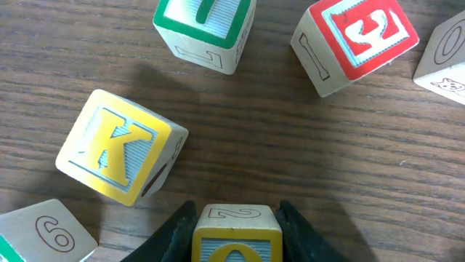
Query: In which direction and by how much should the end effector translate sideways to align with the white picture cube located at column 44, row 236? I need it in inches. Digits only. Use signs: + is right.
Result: -2.7
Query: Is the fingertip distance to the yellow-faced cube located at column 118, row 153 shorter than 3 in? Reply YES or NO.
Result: YES
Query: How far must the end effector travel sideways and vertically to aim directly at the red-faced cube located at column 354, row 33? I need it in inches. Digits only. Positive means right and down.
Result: [1.6, -2.6]
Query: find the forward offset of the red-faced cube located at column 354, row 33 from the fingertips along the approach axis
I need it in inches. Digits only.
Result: 0.6
